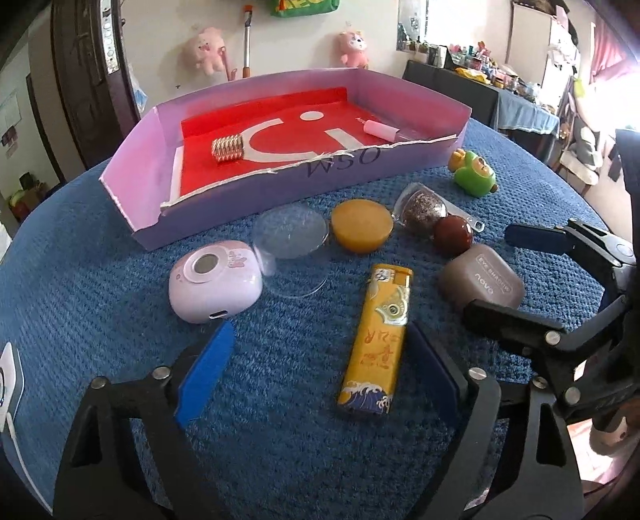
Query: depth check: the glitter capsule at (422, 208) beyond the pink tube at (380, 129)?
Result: No
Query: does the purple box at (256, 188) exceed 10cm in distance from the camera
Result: Yes
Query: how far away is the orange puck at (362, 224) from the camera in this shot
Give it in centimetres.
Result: Around 14.3cm
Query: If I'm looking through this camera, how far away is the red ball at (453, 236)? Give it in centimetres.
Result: Around 13.4cm
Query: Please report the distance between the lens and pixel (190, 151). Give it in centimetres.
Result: Around 25.5cm
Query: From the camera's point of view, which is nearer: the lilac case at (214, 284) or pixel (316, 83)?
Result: The lilac case at (214, 284)
